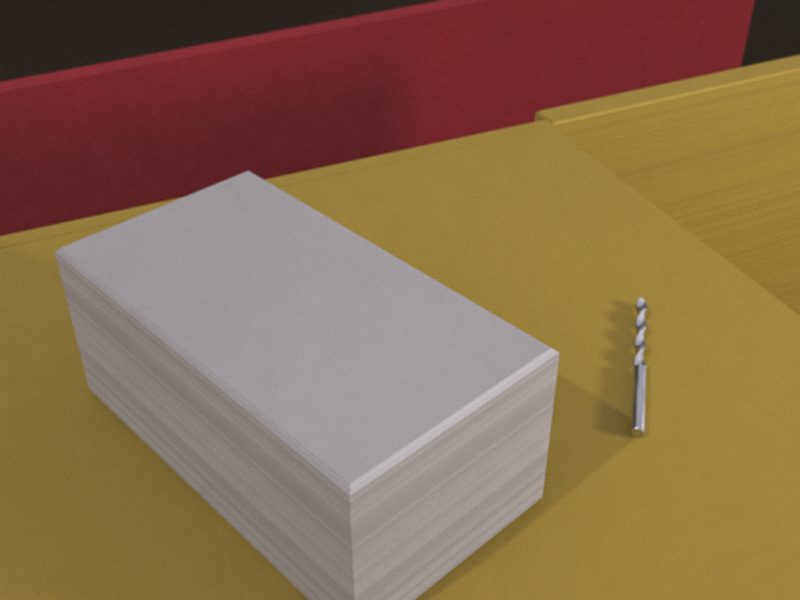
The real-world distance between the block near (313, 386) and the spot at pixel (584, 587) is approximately 3.1 inches.
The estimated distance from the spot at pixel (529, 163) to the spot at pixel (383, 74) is 21.9 inches.
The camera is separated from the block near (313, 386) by 8.0 inches.
